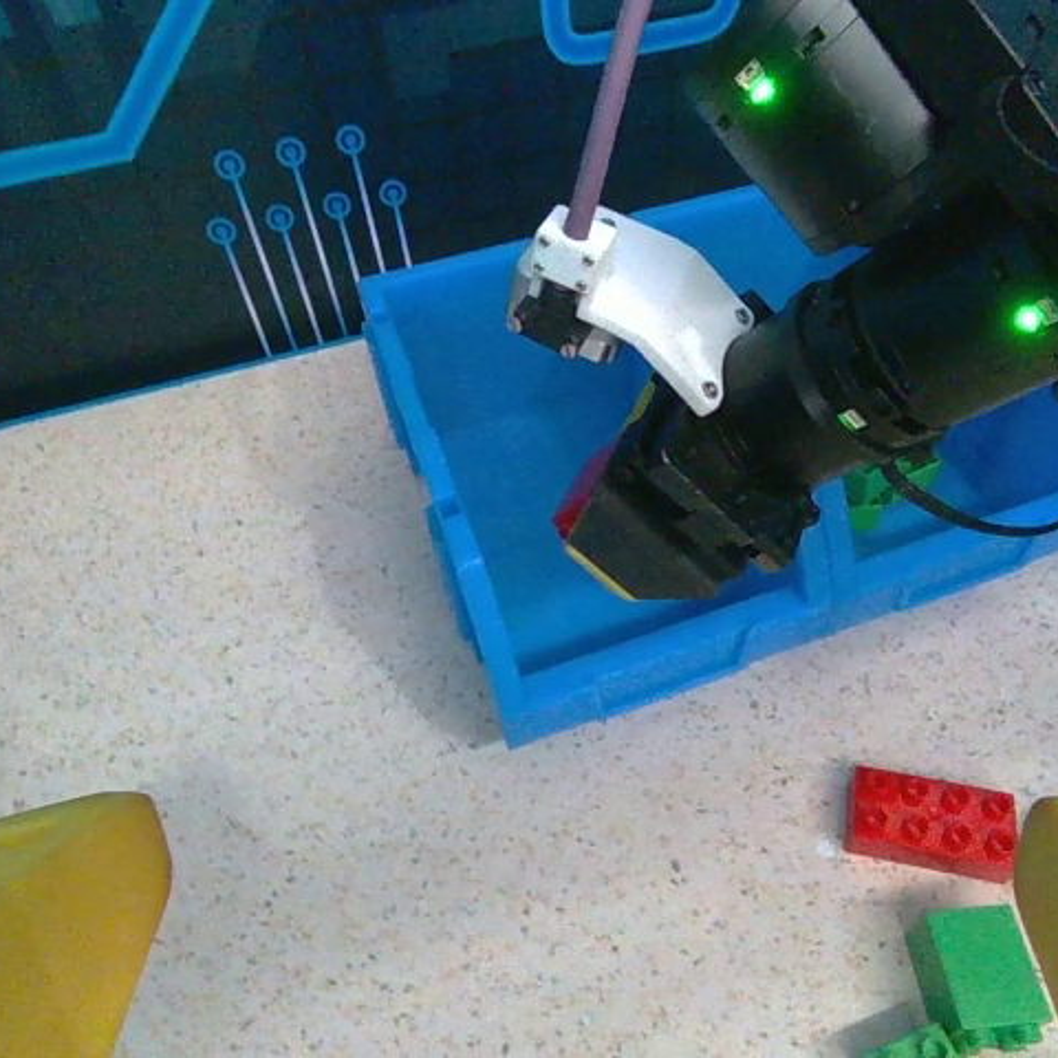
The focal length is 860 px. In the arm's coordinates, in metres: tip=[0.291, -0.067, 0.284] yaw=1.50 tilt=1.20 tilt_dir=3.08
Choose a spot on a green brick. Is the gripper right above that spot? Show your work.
Green brick: at (984, 970)
Spot straight below the gripper: below the image
Offset right in the image ≈ 0.135 m
Offset up in the image ≈ 0.048 m
Image right, in the arm's axes = (cos(yaw), sin(yaw)) = (cos(1.50), sin(1.50)) = (0.071, 0.997)
Image up, in the arm's axes = (-sin(yaw), cos(yaw)) = (-0.997, 0.071)
Move = offset right × image right + offset up × image up = 0.135 × (0.071, 0.997) + 0.048 × (-0.997, 0.071) = (-0.038, 0.138) m
New position = tip + move = (0.291, -0.067) + (-0.038, 0.138) = (0.253, 0.071) m
Length of the move = √((-0.038)² + 0.138²) = 0.143 m
Lined up (within 0.02 m)? 0.143 ≥ 0.02, so no
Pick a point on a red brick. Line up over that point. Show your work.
Red brick: at (933, 821)
Spot straight below the gripper: below the image
Offset right in the image ≈ 0.135 m
Offset up in the image ≈ 0.107 m
Image right, in the arm's axes = (cos(yaw), sin(yaw)) = (cos(1.50), sin(1.50)) = (0.071, 0.997)
Image up, in the arm's axes = (-sin(yaw), cos(yaw)) = (-0.997, 0.071)
Move = offset right × image right + offset up × image up = 0.135 × (0.071, 0.997) + 0.107 × (-0.997, 0.071) = (-0.097, 0.142) m
New position = tip + move = (0.291, -0.067) + (-0.097, 0.142) = (0.194, 0.075) m
Length of the move = √((-0.097)² + 0.142²) = 0.172 m
Already lined up (within 0.02 m)? 0.172 ≥ 0.02, so no
